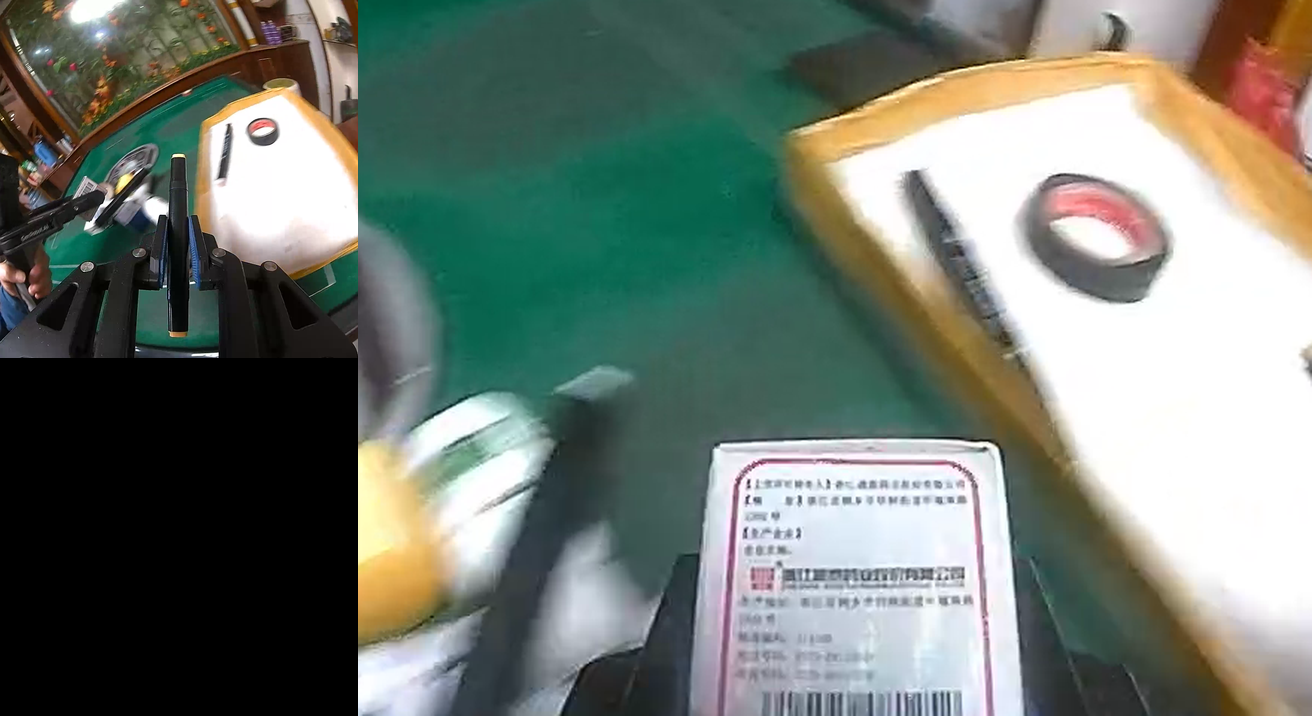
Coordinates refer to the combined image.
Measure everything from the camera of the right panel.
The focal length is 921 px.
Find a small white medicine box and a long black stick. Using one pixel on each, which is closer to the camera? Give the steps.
Small white medicine box: pixel (857, 642), depth ≈ 9.0 cm
Long black stick: pixel (537, 567), depth ≈ 17.5 cm
Compare the depths: 9.0 < 17.5
Answer: small white medicine box
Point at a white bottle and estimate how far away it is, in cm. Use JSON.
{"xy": [478, 448], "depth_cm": 20.4}
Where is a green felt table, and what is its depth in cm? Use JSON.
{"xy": [566, 164], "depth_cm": 34.4}
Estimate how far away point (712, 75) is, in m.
0.414
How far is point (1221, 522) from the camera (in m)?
0.265
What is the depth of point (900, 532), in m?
0.099
